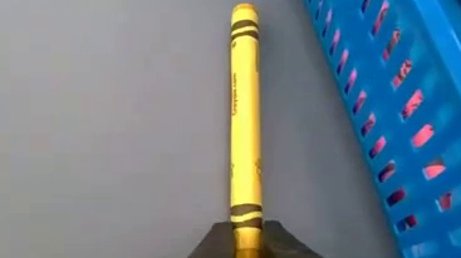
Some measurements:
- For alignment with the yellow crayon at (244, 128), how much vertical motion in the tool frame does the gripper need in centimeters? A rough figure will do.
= 3 up
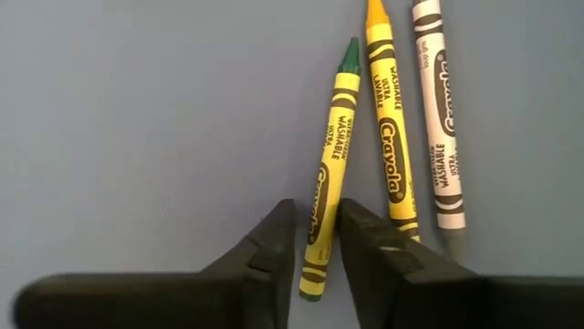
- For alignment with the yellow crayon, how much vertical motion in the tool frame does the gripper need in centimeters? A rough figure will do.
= 3 up
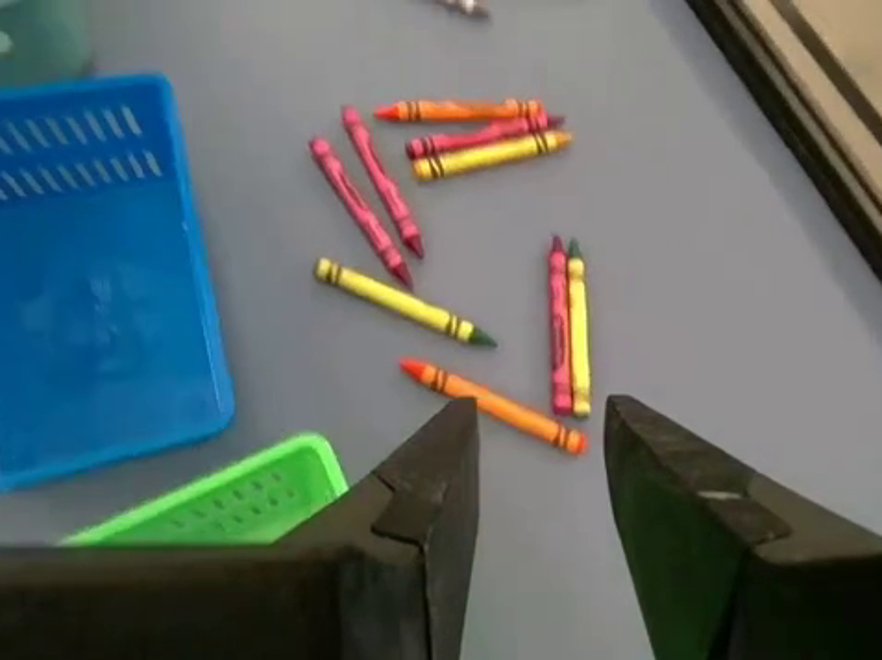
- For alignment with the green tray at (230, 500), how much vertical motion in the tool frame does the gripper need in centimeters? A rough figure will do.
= 7 down
